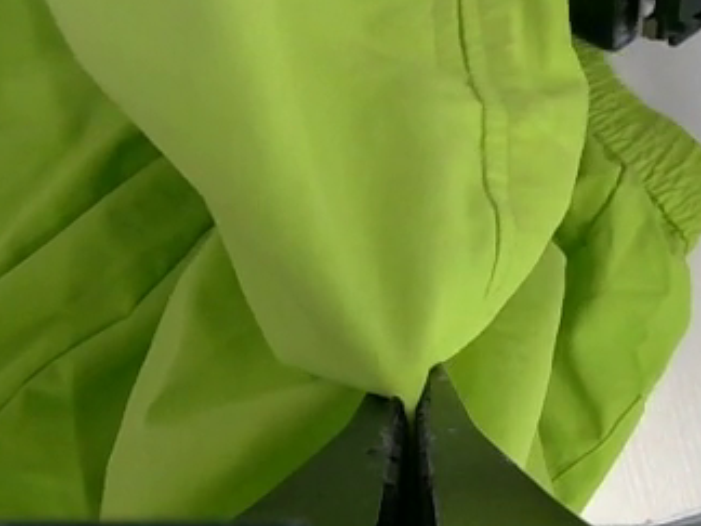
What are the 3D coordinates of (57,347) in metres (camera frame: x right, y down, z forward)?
(-0.106, 0.031, 0.314)

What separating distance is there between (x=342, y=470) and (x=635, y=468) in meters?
0.354

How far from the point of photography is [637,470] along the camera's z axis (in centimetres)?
40.7

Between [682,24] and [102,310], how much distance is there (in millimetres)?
261

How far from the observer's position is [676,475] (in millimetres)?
413

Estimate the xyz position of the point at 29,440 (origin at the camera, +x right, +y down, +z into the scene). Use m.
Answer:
(-0.113, 0.063, 0.308)

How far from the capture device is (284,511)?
0.083m

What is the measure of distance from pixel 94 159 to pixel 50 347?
0.072 m

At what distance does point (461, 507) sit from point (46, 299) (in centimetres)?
26.3

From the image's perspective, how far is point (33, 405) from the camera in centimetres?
30.8

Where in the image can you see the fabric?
(351,70)

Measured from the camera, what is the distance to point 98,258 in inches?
12.63

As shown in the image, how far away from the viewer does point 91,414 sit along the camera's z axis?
1.028 ft

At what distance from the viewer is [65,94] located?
334 mm

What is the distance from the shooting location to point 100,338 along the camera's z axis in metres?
0.315
